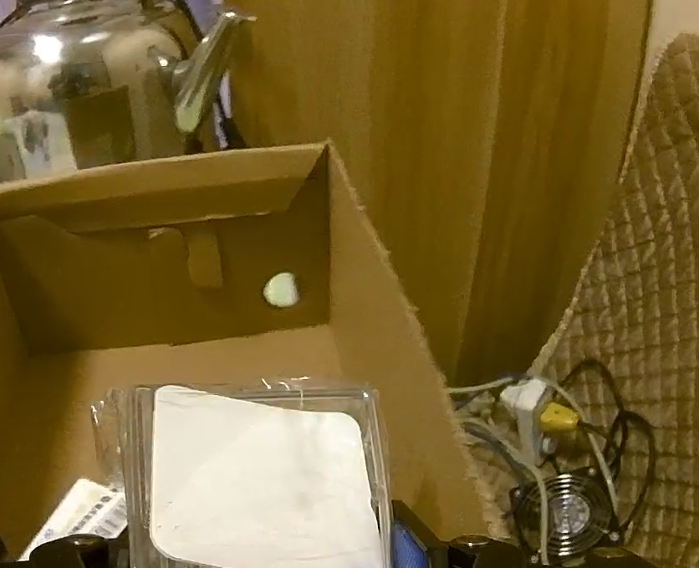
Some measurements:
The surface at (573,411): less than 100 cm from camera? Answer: yes
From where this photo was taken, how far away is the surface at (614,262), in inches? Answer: 26.6
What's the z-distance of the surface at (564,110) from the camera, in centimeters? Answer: 70.5
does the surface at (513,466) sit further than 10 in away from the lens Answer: yes
